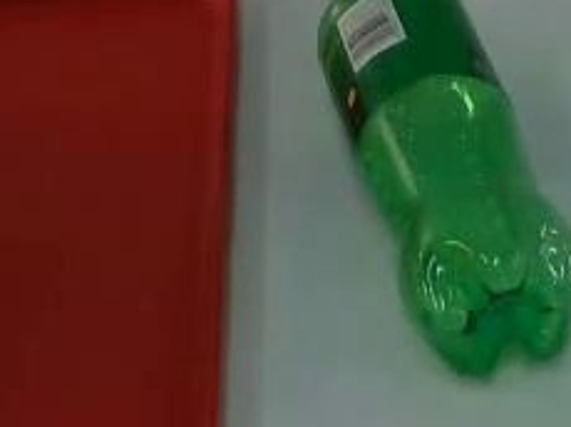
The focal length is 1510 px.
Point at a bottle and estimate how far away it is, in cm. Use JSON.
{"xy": [492, 264], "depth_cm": 48.5}
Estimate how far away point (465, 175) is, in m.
0.51
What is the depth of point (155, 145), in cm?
60.3
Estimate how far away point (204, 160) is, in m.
0.59
